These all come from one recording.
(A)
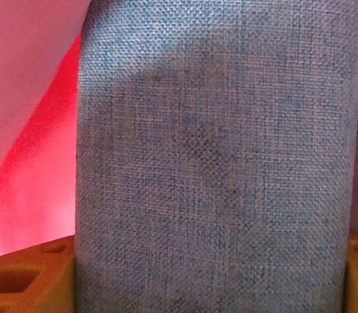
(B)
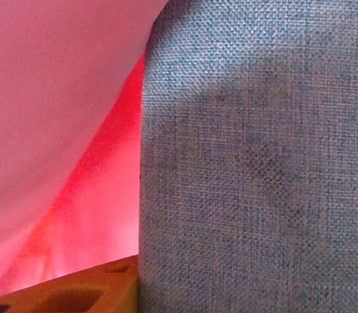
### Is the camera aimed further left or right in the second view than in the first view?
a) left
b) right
a

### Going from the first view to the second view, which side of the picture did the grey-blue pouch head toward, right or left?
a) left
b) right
b

